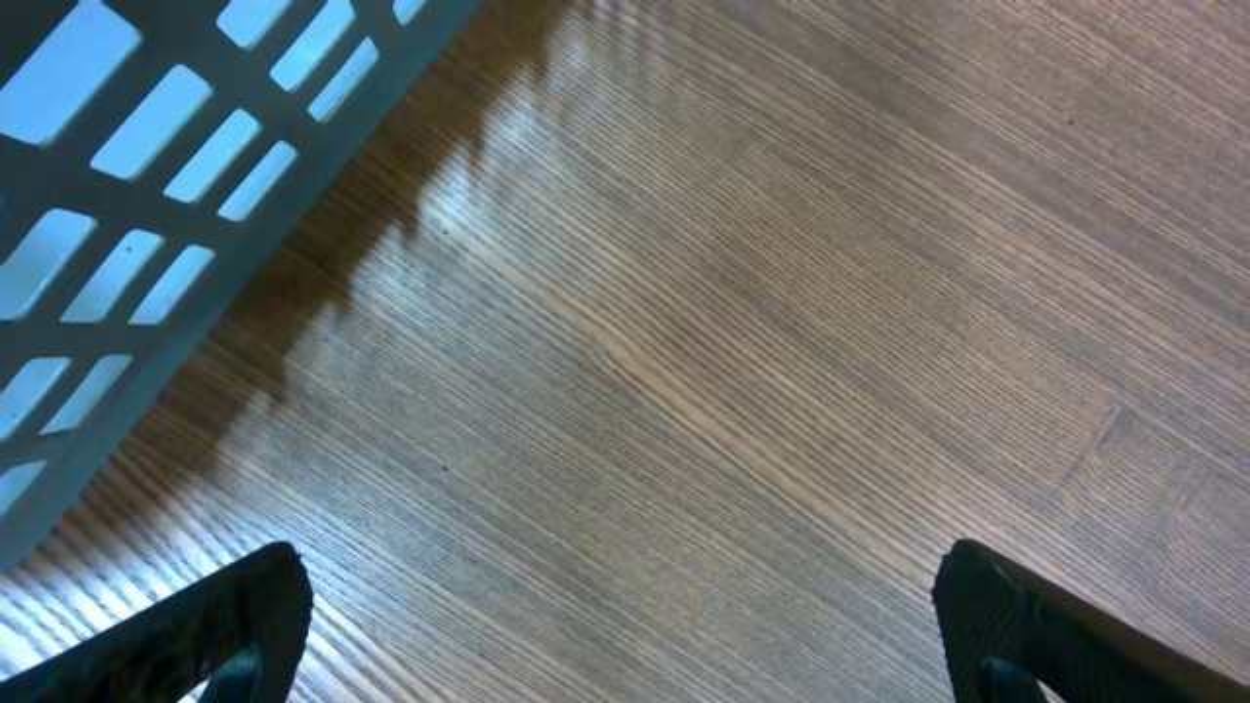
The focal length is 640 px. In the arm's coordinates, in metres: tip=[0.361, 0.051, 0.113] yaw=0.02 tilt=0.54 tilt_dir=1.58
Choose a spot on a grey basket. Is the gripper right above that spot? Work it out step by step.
Grey basket: at (192, 108)
Going straight down, the gripper lands at: (621, 482)
Error right in the image ≈ -0.095 m
Error up in the image ≈ 0.090 m
Image right, in the arm's axes = (cos(yaw), sin(yaw)) = (cos(0.02), sin(0.02)) = (1.000, 0.020)
Image up, in the arm's axes = (-sin(yaw), cos(yaw)) = (-0.020, 1.000)
Move = error right × image right + error up × image up = -0.095 × (1.000, 0.020) + 0.090 × (-0.020, 1.000) = (-0.097, 0.088) m
Target = tip + move = (0.361, 0.051) + (-0.097, 0.088) = (0.264, 0.139) m
Length of the move = √((-0.097)² + 0.088²) = 0.131 m
Lined up (within 0.02 m)? 0.131 ≥ 0.02, so no
